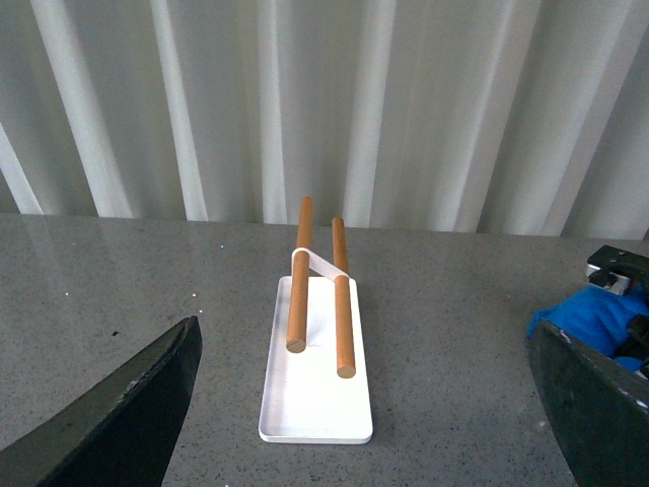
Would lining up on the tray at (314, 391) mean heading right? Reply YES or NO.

NO

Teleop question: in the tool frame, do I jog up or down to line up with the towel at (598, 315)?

down

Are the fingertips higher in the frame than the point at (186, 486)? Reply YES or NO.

YES

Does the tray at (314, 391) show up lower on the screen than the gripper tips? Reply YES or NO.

YES

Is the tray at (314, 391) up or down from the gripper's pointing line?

down

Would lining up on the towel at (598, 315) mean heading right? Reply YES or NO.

YES

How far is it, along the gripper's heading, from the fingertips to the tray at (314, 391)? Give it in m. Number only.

0.212

